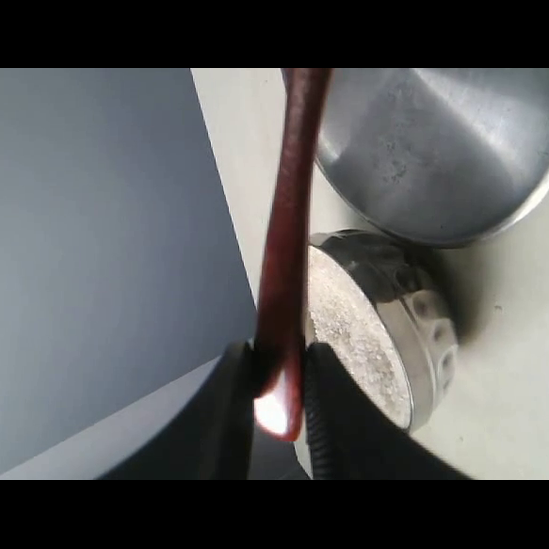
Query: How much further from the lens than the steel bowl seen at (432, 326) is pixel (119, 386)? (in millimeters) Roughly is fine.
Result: 784 millimetres
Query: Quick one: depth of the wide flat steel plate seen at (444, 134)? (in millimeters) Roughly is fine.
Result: 234 millimetres
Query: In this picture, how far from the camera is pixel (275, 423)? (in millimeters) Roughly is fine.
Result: 119 millimetres
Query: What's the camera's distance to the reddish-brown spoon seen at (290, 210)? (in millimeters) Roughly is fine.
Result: 111 millimetres
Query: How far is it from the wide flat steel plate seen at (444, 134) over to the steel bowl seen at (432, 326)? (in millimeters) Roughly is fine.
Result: 99 millimetres
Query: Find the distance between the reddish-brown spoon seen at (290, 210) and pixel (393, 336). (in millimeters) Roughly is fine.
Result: 141 millimetres
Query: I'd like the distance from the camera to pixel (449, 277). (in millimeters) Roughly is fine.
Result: 277 millimetres
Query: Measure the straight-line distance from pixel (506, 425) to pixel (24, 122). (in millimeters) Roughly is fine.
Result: 752 millimetres
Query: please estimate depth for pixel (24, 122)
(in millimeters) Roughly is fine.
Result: 713 millimetres
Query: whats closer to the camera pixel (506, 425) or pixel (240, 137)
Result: pixel (506, 425)
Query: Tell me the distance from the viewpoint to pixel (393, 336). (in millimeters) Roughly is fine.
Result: 233 millimetres
